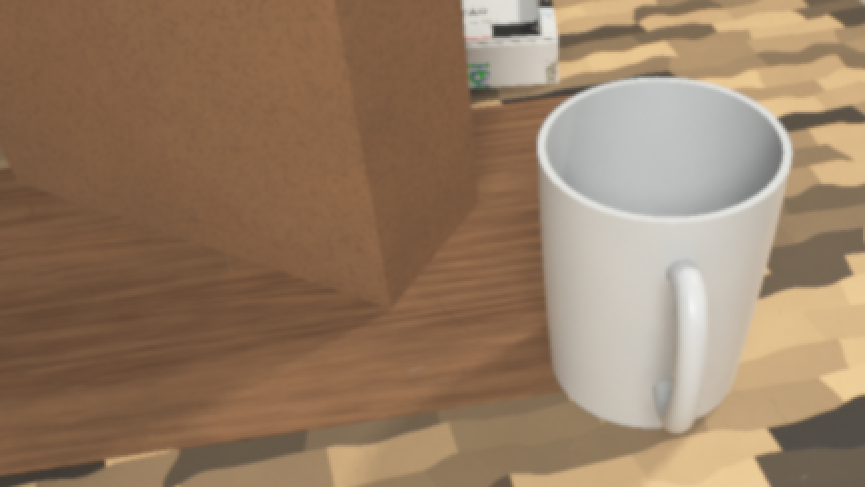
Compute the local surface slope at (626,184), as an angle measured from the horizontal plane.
~88°
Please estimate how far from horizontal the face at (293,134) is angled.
~90°
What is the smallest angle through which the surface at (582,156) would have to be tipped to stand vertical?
~1°
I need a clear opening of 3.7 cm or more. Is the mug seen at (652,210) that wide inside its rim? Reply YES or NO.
YES
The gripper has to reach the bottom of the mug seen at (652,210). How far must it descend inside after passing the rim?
~10.2 cm
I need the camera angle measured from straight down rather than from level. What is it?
~50°
